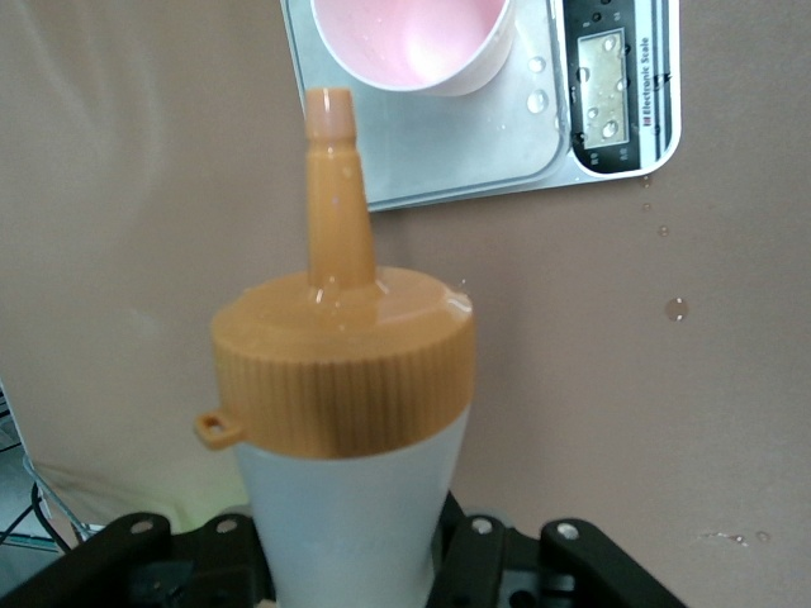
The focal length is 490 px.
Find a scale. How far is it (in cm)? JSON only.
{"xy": [581, 107], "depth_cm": 25.2}
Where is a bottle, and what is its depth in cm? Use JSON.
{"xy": [345, 357], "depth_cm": 8.3}
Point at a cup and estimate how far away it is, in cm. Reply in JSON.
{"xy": [435, 47], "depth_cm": 25.7}
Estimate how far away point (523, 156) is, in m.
0.25
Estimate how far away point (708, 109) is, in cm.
25.2
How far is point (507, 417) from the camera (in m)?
0.33
